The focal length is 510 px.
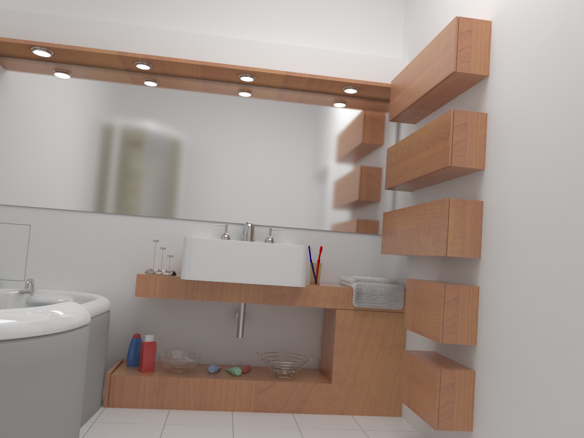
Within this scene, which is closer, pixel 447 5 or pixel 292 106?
pixel 447 5

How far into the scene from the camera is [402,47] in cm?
338

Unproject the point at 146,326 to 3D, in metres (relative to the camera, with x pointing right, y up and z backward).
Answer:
(-0.88, -0.65, -3.06)

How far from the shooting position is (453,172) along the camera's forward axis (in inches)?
89.9

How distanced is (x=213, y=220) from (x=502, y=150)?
5.77ft

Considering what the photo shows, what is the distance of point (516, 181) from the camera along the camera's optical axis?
191 cm

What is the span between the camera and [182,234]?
3.12 meters

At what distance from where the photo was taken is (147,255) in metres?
3.08

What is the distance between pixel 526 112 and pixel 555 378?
0.95 meters

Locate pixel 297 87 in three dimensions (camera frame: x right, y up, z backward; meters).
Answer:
(0.03, 0.83, -3.20)

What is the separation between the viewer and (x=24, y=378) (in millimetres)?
1440

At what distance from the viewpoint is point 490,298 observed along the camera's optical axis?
6.66 feet

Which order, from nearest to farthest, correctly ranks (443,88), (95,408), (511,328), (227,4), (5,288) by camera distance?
(511,328) < (443,88) < (95,408) < (5,288) < (227,4)

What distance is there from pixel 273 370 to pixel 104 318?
987 mm

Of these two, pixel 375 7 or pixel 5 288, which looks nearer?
pixel 5 288

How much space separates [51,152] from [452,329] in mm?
2466

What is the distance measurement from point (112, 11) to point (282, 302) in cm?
208

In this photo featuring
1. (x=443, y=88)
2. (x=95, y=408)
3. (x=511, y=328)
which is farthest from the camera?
(x=95, y=408)

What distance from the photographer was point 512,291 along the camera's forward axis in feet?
6.16

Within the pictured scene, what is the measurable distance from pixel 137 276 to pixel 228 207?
0.73 meters

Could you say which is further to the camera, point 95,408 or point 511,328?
point 95,408

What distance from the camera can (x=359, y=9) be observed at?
3360mm

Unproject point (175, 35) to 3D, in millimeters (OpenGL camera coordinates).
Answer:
(-700, 1105, -3049)
